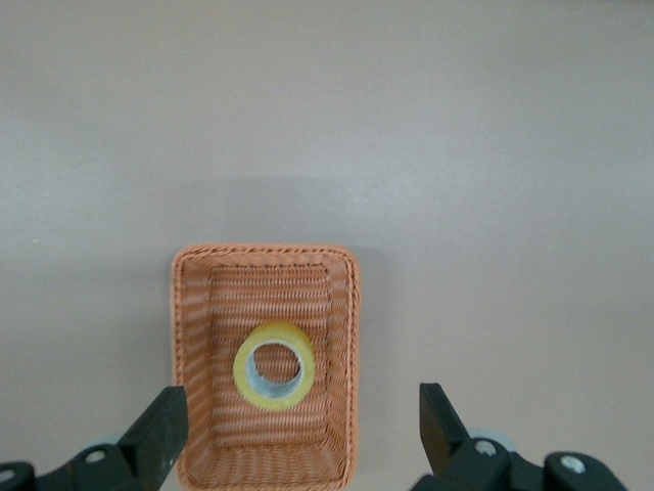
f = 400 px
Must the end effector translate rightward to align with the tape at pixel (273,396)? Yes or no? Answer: no
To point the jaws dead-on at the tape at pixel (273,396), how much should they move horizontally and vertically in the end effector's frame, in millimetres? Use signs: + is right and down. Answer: (-64, 190)
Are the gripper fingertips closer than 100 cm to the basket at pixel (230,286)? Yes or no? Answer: yes
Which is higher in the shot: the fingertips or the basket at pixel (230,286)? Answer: the basket at pixel (230,286)
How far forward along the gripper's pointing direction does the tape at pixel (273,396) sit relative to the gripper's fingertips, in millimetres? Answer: 364
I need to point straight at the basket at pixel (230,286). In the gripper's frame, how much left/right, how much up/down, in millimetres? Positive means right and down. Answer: (-128, 44)
